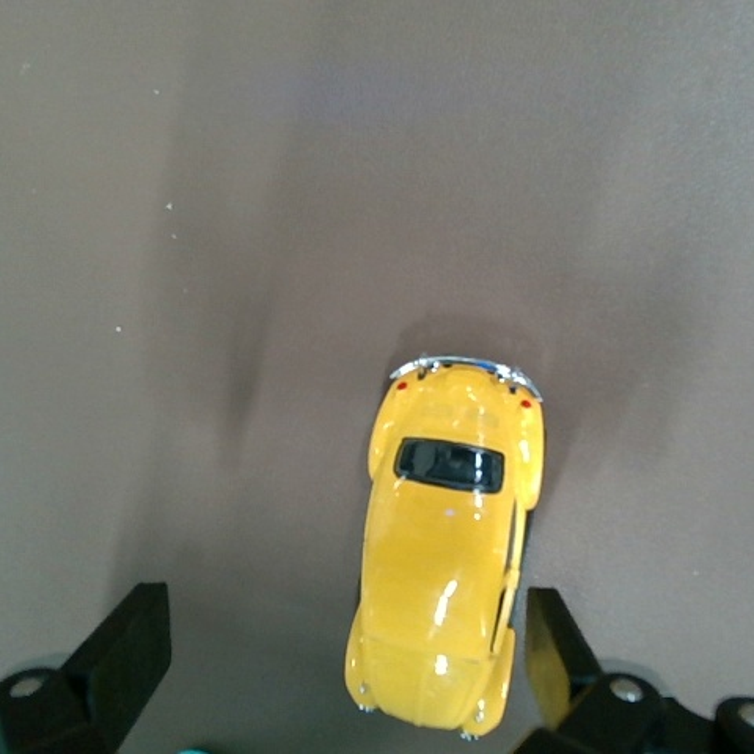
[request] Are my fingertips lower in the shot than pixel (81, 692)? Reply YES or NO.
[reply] NO
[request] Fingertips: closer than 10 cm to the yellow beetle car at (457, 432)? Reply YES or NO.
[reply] YES
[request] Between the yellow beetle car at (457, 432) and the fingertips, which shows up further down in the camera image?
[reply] the fingertips
